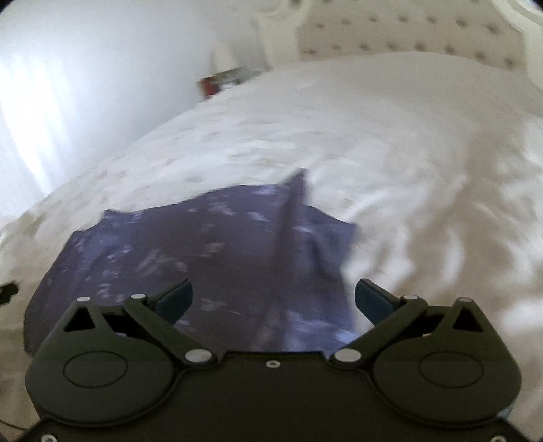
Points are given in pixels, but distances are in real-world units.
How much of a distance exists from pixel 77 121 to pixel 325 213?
1.571m

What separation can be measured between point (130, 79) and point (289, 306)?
5.622 ft

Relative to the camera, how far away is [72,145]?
3.582ft

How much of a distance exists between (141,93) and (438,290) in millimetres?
1788

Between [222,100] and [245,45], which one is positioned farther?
[245,45]

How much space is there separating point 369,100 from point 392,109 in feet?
0.364

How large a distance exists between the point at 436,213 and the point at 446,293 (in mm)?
117

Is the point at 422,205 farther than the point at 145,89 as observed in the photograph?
No

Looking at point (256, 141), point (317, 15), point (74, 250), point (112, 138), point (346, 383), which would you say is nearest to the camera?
point (346, 383)

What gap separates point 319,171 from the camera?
0.407 metres

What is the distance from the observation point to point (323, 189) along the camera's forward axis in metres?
0.363

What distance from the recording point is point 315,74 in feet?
3.147

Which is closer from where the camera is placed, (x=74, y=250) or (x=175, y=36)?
(x=74, y=250)

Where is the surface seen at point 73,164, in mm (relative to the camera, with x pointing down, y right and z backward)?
(-373, -1217, -1135)

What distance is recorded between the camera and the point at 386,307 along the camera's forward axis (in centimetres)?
9.7

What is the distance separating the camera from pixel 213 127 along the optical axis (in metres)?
0.733

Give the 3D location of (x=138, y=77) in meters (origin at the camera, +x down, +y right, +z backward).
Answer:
(-0.966, -0.887, -1.260)

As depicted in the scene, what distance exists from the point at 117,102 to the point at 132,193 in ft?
3.907

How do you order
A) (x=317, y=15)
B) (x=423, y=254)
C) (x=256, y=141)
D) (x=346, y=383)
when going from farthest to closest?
1. (x=317, y=15)
2. (x=256, y=141)
3. (x=423, y=254)
4. (x=346, y=383)

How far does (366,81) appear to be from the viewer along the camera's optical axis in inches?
29.58

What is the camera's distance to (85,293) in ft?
0.950

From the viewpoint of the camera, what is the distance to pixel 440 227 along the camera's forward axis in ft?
0.787

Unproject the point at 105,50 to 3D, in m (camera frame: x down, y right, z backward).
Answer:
(-1.083, -1.048, -1.005)
